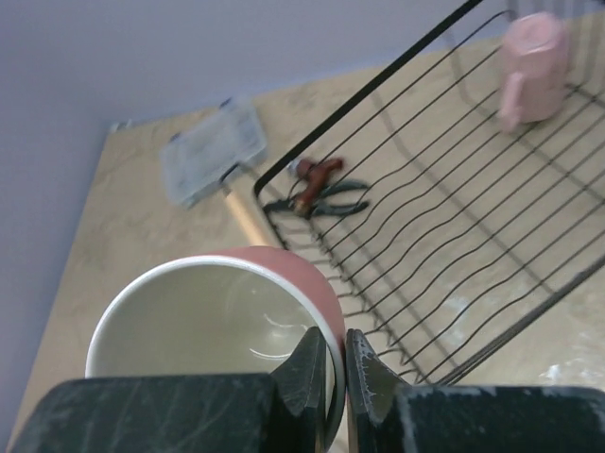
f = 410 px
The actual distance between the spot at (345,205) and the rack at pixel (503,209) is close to 219 millimeters.
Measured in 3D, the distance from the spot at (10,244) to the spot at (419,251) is 740 millimeters.
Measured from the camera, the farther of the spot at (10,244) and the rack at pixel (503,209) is the spot at (10,244).
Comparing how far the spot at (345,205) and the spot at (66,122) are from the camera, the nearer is the spot at (345,205).
